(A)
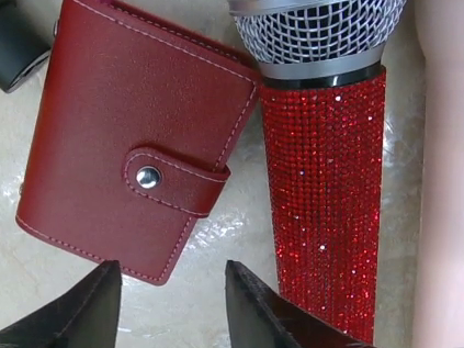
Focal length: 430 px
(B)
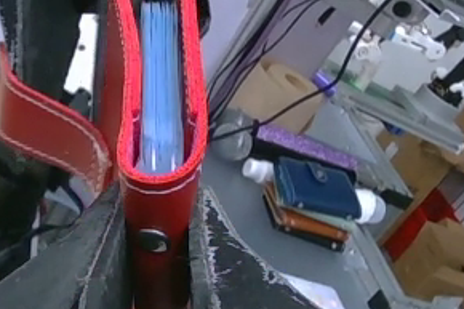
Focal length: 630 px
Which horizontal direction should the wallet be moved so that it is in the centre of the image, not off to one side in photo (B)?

Left

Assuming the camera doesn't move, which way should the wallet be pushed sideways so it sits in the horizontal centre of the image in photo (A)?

Right

